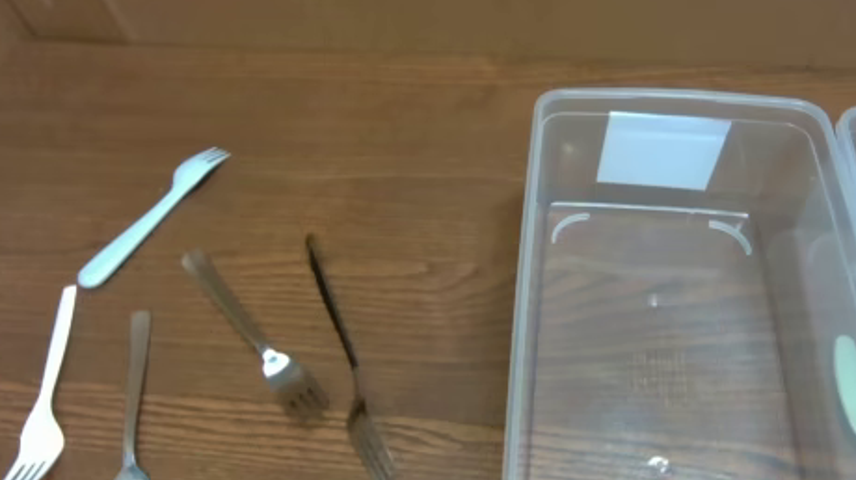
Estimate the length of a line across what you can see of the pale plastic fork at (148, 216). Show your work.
Physical size ≈ 15.4 cm
Edges: (80, 285), (217, 148)
Size in pixels = √((217 - 80)² + (285 - 148)²) = 194 px
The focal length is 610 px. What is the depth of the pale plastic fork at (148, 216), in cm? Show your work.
Depth = focal length · physical size / size in pixels = 610 · 15.4 / 194 = 48.4 cm
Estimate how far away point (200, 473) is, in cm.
36.6
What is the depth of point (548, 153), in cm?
40.4
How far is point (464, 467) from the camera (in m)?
0.364
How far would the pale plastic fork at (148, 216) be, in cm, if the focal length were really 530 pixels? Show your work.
Depth = focal length · physical size / size in pixels = 530 · 15.4 / 194 = 42.1 cm
